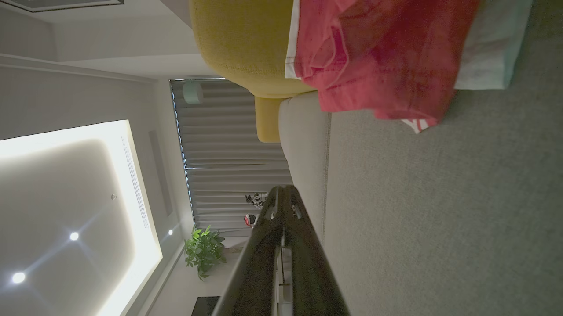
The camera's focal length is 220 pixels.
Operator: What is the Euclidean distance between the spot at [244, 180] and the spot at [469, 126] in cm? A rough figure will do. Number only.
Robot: 407
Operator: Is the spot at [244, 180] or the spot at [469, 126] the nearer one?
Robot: spot at [469, 126]
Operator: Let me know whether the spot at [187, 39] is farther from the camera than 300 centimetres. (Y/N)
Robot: N
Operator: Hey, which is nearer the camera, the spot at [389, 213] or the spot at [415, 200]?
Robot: spot at [415, 200]
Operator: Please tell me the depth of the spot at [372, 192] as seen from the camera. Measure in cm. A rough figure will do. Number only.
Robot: 24
